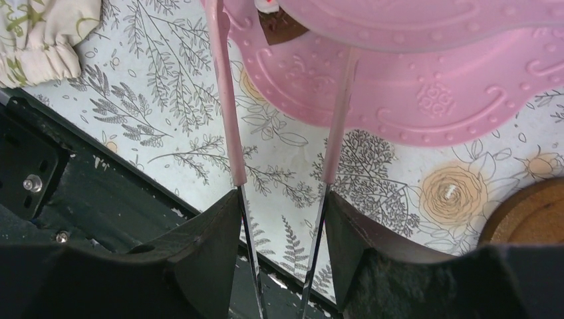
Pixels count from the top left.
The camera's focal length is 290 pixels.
- how far is the pink-handled utensil at <216, 16> in front of gripper along the direction its pointing
Report lengths in centimeters.
= 6.9
- Is the target, the pink-handled utensil at <216, 16>, left or right of where the fingers are?
= left
